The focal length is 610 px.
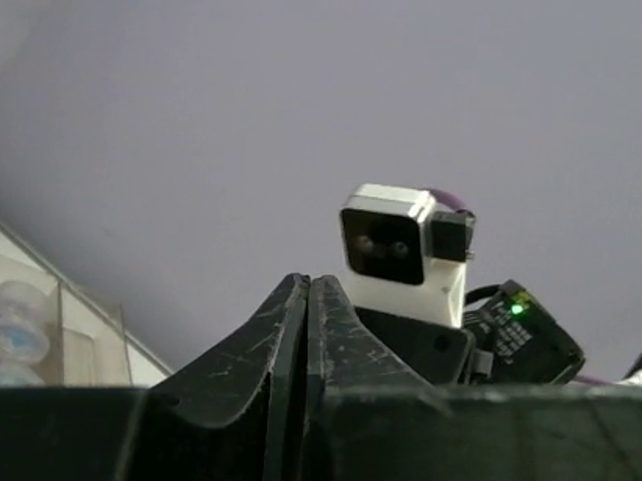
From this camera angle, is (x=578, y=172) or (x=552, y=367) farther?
(x=578, y=172)

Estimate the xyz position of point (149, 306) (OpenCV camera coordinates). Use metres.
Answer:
(-0.237, 0.091, 0.851)

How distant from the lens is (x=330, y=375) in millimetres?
84

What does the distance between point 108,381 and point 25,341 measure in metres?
0.115

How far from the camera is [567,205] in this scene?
735 millimetres

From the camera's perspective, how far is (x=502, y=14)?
0.716m

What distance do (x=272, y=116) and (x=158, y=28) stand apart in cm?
19.2

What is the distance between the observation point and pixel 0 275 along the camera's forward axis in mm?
661

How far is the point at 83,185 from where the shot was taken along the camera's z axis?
843mm

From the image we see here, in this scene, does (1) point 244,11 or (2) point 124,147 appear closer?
(1) point 244,11

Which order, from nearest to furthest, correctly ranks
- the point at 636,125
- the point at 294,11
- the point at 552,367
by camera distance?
the point at 552,367 < the point at 636,125 < the point at 294,11

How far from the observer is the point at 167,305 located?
2.774 ft

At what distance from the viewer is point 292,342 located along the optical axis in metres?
0.100

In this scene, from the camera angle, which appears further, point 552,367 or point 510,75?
point 510,75

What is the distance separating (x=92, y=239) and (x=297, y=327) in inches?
31.80

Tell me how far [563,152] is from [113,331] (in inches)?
22.92

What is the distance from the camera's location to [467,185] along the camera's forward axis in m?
0.752

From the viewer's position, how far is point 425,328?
0.267 meters

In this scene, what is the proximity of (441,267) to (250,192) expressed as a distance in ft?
1.781

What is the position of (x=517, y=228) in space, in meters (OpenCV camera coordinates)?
(0.243, -0.015, 0.749)

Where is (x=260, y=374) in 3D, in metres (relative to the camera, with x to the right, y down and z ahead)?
(-0.008, 0.018, 0.086)

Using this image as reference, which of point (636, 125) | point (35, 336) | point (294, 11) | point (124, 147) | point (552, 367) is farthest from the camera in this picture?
point (124, 147)

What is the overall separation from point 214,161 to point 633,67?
527 mm
